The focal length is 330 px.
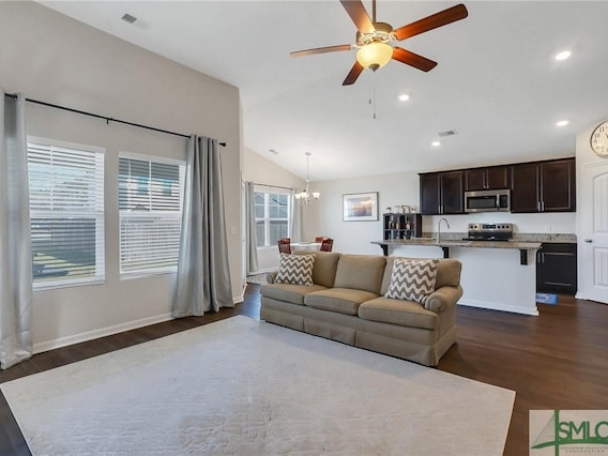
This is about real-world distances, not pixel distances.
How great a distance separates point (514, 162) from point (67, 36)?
24.5ft

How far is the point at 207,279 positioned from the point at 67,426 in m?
2.67

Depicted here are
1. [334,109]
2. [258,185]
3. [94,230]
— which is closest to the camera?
[94,230]

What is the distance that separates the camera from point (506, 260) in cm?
469

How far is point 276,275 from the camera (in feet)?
14.5

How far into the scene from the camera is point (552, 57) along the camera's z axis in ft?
13.1

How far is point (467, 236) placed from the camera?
24.3 feet

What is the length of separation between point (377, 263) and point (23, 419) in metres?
3.38

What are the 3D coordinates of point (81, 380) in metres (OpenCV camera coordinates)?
(-1.83, 1.25, 2.67)

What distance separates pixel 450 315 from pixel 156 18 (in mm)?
4348

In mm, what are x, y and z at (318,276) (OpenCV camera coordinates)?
(185, 638, 4334)

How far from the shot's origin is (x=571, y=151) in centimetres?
620

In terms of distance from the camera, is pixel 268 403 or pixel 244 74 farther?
pixel 244 74

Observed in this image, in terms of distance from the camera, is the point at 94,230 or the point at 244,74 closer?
the point at 94,230

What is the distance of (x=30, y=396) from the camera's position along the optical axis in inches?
95.2

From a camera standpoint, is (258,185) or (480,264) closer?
(480,264)

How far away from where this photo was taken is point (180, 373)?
281cm

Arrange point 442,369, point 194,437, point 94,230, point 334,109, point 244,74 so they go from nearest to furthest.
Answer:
1. point 194,437
2. point 442,369
3. point 94,230
4. point 244,74
5. point 334,109

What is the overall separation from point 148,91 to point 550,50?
4839 millimetres

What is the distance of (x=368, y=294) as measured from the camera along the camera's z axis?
371cm

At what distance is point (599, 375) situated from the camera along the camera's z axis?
280cm

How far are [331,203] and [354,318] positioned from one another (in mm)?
6449

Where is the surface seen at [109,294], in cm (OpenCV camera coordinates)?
(-229, 79, 383)
